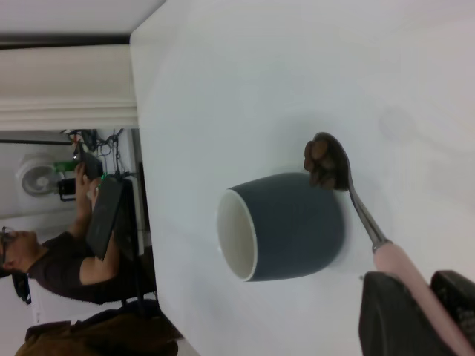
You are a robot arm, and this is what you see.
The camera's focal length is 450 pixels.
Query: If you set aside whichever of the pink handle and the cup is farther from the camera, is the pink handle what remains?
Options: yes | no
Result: yes
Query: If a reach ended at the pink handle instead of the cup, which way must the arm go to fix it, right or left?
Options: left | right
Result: left
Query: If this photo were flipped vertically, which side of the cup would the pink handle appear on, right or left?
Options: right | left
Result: right
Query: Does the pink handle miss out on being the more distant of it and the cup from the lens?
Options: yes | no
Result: yes
